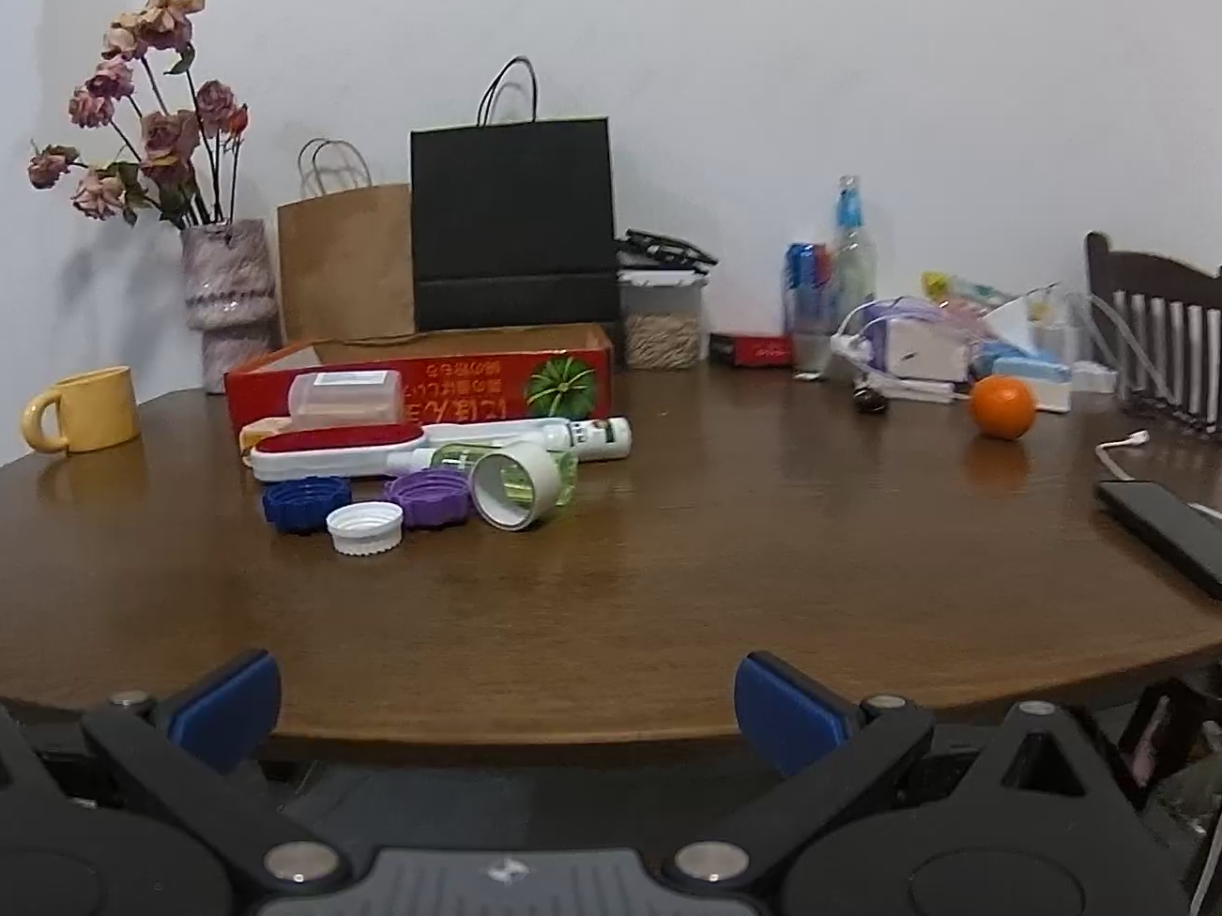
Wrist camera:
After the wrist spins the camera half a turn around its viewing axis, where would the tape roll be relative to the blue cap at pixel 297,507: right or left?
Left.
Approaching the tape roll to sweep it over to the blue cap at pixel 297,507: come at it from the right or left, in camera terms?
Right.
